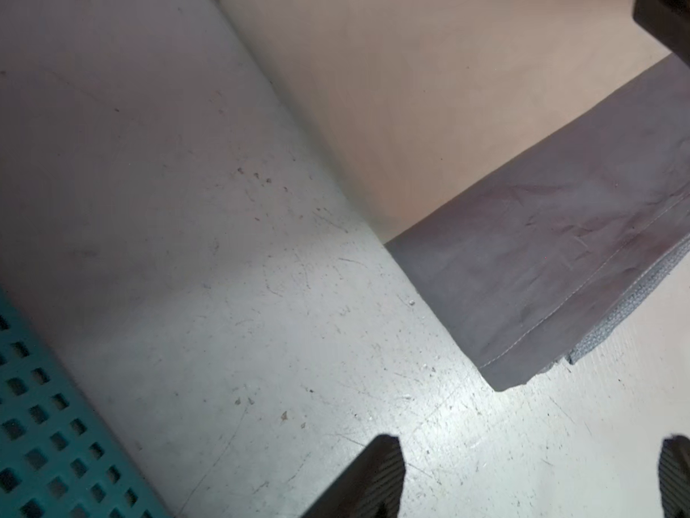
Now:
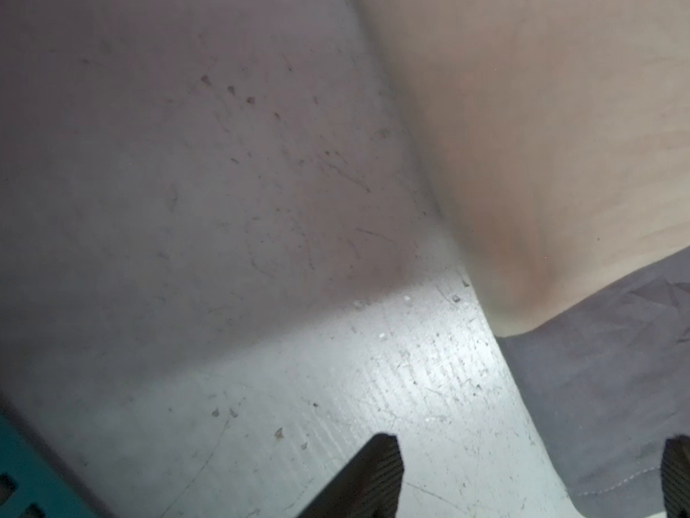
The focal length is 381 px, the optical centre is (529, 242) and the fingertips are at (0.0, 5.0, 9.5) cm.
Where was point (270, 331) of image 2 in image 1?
[278, 335]
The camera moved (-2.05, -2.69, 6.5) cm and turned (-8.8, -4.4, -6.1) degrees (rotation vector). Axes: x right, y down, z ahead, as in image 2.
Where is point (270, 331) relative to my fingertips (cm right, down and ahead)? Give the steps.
In image 1: (278, 335)
Lens distortion: small
With the camera's turn undone = (278, 335) rotated by (8.8, 4.4, 6.1) degrees = (318, 248)
Disparity in y = 248 - 331 = -83 px
Pixels from centre = 248 - 242 = 6 px
Depth = (focal length * move down - pixels from centre * move ahead) / disparity = (381 * (-2.69) - 6 * 6.5) / (-83) = (-1024.89 - 39) / (-83) = -1063.89 / (-83) = 12.8 cm
Right of the camera ~ -8.7 cm
Down from the camera ~ 2.8 cm
Offset = (right, down, depth) - fingertips = (-8.7, 2.8, 12.8) - (0.0, 5.0, 9.5) = (-8.7, -2.2, 3.3) cm
Between the fingers? no
